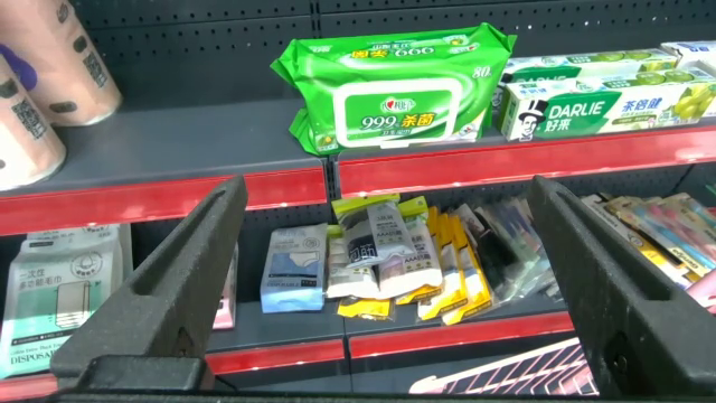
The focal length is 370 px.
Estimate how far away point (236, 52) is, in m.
0.562
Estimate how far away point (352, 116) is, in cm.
34.0
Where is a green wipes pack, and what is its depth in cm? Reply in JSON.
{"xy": [396, 88], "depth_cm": 32.2}
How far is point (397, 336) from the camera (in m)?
0.718
